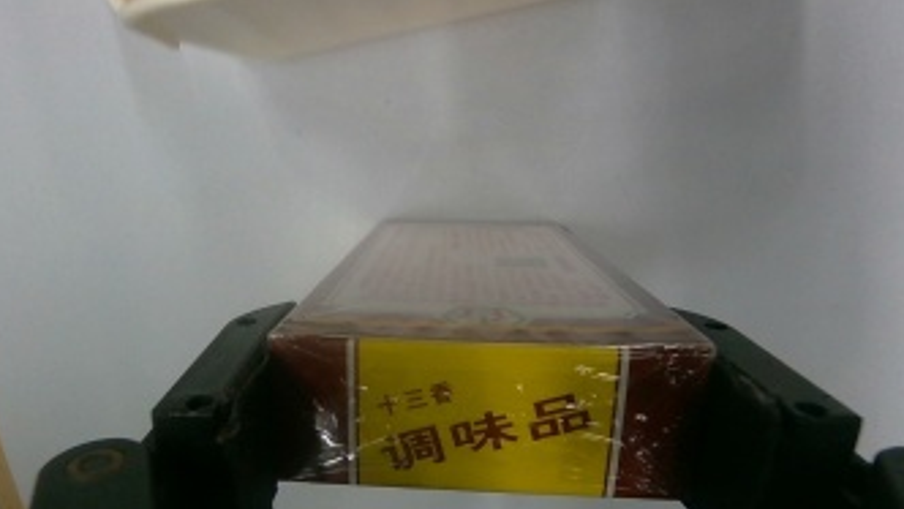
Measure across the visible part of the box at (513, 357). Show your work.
Real size ≈ 5.5 cm
Edge pixels: (270, 346), (708, 366)
Size in pixels = √((708 − 270)² + (366 − 346)²) = 438 px
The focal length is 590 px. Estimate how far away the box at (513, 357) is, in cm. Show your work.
Depth = focal length × real size / size in pixels = 590 × 5.5 / 438 = 7.4 cm
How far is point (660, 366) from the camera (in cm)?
7.3
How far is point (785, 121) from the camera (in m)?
0.179
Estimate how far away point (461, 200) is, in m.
0.193
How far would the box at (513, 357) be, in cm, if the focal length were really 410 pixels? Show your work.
Depth = focal length × real size / size in pixels = 410 × 5.5 / 438 = 5.1 cm
